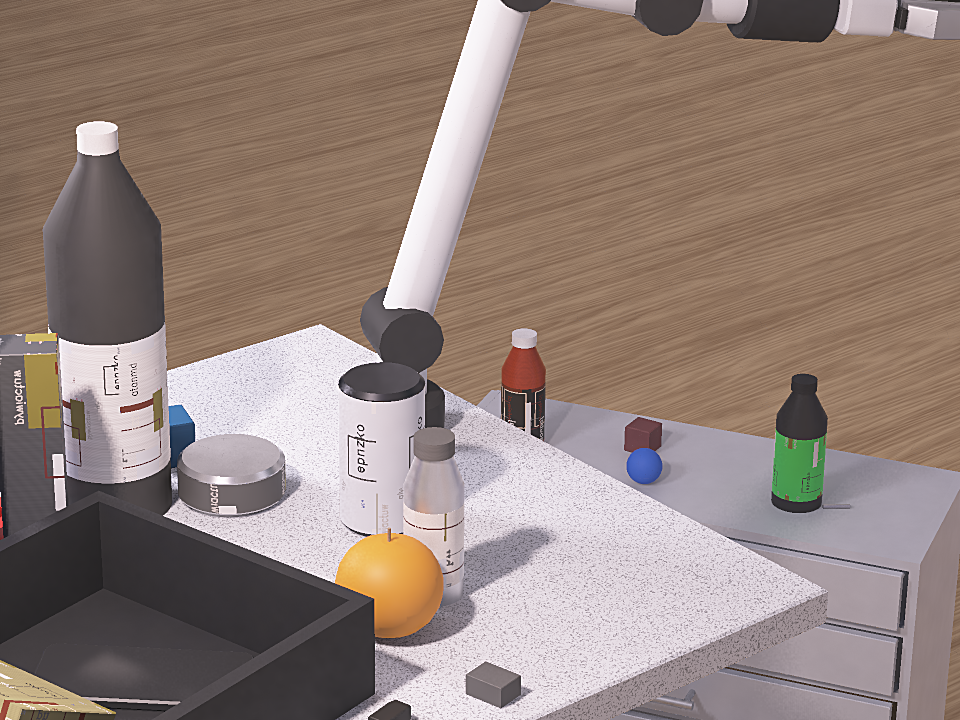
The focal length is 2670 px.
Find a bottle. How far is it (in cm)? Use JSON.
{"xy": [437, 505], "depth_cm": 191.8}
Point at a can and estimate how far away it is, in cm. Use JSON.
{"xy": [231, 475], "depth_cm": 206.5}
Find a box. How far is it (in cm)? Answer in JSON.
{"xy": [31, 430], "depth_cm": 191.9}
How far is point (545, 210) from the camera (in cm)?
523.1
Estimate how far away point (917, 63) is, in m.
6.115
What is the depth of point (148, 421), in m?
2.034
